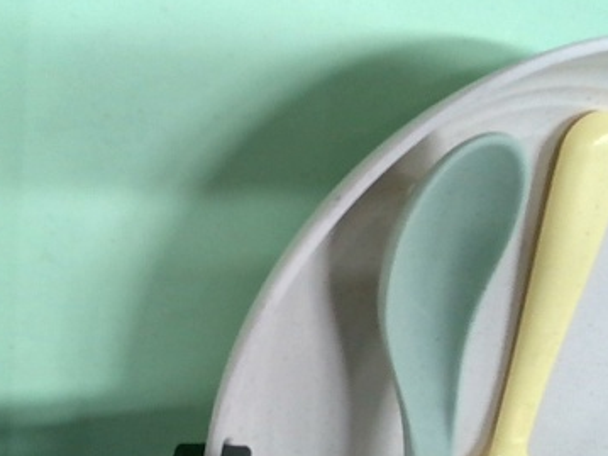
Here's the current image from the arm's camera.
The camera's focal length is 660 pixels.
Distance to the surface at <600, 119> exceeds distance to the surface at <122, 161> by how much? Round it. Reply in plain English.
Along the viewing axis, the surface at <600, 119> lies beyond the surface at <122, 161> by 3 cm.
